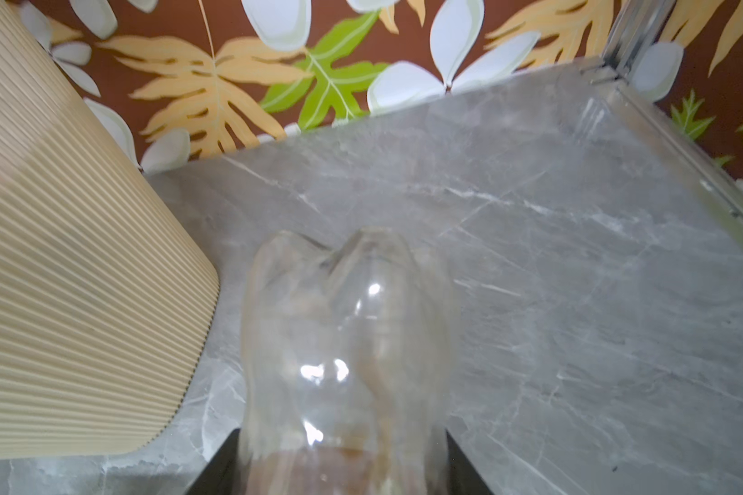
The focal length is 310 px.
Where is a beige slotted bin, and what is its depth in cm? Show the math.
Pixel: (58, 282)
Opposite edges: (57, 68), (57, 454)
Size in the image = 454 - 68 = 386 px
True size ≈ 23.2 cm
Distance from the camera = focal length * true size / size in the image = 310 * 23.2 / 386 = 18.6 cm
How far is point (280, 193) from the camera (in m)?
0.396
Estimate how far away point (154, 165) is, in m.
0.499
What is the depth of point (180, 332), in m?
0.277
